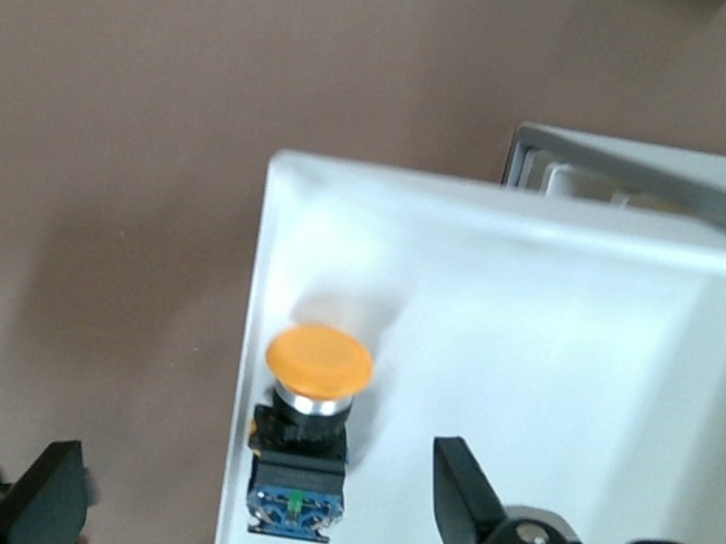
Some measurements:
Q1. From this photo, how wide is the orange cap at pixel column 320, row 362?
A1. 3.6 cm

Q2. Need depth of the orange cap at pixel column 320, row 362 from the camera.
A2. 20.5 cm

